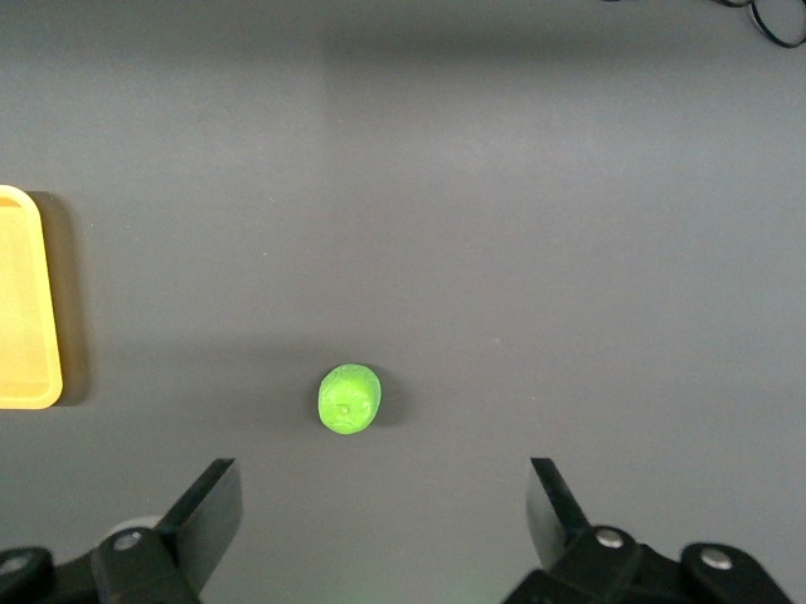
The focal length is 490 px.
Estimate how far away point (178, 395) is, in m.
0.609
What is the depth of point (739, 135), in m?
0.536
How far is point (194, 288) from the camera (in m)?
0.582
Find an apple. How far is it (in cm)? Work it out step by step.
Location: (349, 398)
Edges: (350, 364), (350, 434)
Apparent size = 434 - 364 = 70 px
Physical size ≈ 8.0 cm
Depth = focal length × physical size / apparent size = 490 × 8.0 / 70 = 56.0 cm
